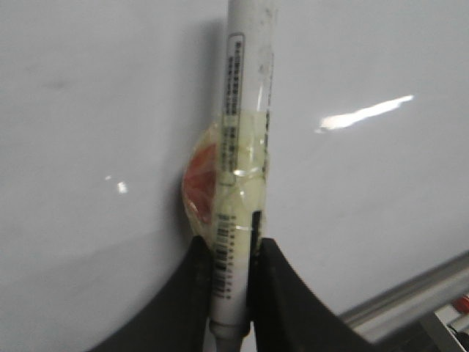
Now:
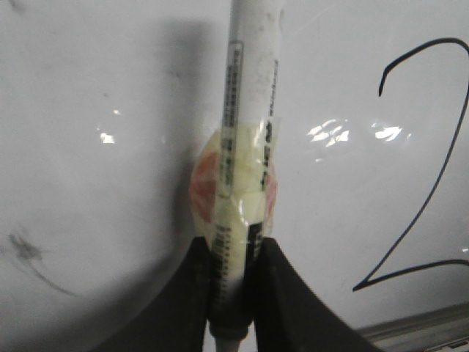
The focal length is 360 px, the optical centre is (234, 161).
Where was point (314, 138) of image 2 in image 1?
hidden
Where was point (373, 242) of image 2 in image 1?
[345, 212]
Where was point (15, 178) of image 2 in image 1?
out of view
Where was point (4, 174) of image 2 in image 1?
out of view
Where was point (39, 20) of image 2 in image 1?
out of view
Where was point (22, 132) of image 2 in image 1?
out of view
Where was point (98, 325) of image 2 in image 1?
out of view
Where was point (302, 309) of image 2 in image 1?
on the gripper
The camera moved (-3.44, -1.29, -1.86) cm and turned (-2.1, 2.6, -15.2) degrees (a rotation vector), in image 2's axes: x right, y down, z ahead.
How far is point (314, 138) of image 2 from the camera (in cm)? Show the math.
Same point in image 1: hidden, so can't triangulate
Estimated depth ≈ 15.7 cm
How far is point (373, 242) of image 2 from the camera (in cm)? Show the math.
Same point in image 1: (345, 212)
Lens distortion: small
With the camera's turn undone = (345, 212) rotated by (2.1, -2.6, 15.2) degrees = (312, 223)
Parallax in x = 312 - 373 = -61 px
Pixels from centre = 312 - 234 = 78 px
Depth = (focal length · move right - pixels from centre · move ahead) / parallax = (360 · (-3.44) - 78 · (-1.86)) / (-61) = (-1238.4 - (-145.08)) / (-61) = -1093.32 / (-61) = 17.9 cm
